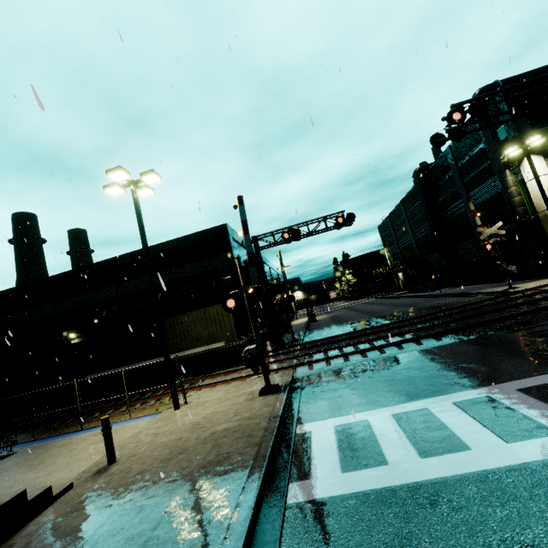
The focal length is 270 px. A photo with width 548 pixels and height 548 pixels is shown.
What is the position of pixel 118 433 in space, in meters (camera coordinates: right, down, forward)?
(-5.70, 5.86, 10.05)

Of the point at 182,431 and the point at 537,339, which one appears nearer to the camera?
the point at 182,431

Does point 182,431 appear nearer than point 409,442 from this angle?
No

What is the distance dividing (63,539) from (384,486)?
5391mm

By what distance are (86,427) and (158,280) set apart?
13.2 meters

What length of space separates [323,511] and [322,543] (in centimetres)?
54

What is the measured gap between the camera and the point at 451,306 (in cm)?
2141

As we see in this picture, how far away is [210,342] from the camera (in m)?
17.8

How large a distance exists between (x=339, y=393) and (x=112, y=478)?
21.1 ft

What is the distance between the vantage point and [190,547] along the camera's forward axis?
12.3ft

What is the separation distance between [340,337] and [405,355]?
7723 millimetres

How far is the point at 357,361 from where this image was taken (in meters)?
11.7

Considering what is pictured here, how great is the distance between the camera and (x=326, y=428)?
6.71 metres

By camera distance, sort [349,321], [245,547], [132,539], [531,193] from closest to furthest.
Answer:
[245,547], [132,539], [531,193], [349,321]

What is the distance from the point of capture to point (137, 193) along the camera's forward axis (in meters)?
12.1

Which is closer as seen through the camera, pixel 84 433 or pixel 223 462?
pixel 223 462

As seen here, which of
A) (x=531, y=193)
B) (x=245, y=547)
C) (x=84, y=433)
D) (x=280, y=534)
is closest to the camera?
(x=245, y=547)

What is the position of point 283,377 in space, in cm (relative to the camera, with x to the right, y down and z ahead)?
(42, 440, 1167)

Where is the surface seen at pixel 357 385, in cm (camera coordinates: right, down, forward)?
(278, 372, 913)

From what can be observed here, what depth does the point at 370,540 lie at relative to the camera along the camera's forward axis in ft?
11.4

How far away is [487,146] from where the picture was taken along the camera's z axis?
72.0ft

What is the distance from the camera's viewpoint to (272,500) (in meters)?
4.55

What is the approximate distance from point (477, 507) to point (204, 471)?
4.70 metres
